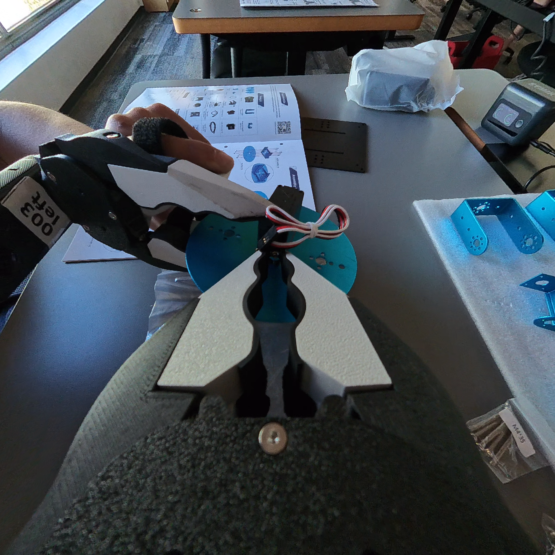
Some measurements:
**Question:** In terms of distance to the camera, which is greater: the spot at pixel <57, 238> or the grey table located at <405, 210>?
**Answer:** The grey table located at <405, 210>.

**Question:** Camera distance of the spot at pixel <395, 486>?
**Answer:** Approx. 4.3 centimeters.

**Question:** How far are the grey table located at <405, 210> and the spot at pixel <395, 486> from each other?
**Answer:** Approx. 31.0 centimeters.

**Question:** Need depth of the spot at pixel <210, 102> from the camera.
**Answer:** Approx. 39.2 centimeters.

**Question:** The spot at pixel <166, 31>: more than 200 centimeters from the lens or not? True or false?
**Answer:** True.

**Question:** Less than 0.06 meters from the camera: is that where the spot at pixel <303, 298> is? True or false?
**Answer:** False.

